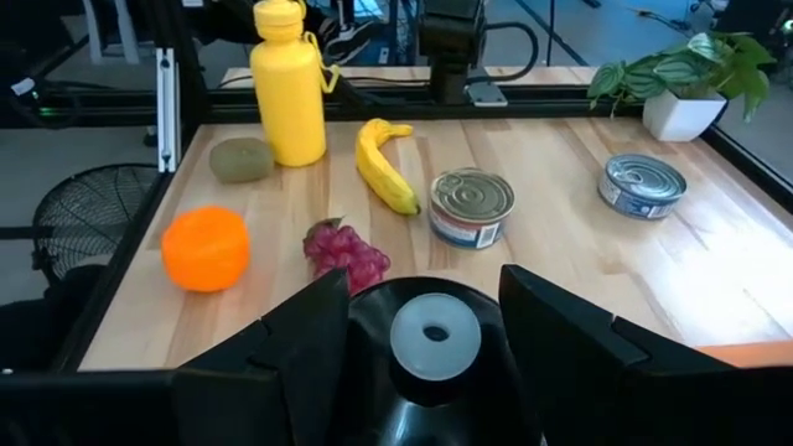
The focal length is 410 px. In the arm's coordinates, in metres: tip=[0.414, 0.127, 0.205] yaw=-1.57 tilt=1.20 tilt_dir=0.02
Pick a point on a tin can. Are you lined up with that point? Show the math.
Tin can: at (472, 203)
Spot straight below the gripper: (433, 293)
Offset right in the image ≈ 0.060 m
Offset up in the image ≈ 0.239 m
Image right, in the arm's axes = (cos(yaw), sin(yaw)) = (cos(-1.57), sin(-1.57)) = (0.001, -1.000)
Image up, in the arm's axes = (-sin(yaw), cos(yaw)) = (1.000, 0.001)
Move = offset right × image right + offset up × image up = 0.060 × (0.001, -1.000) + 0.239 × (1.000, 0.001) = (0.239, -0.060) m
Target = tip + move = (0.414, 0.127) + (0.239, -0.060) = (0.653, 0.067) m
Distance to move = √(0.239² + (-0.060)²) = 0.246 m
Lined up (within 0.02 m)? 0.246 ≥ 0.02, so no
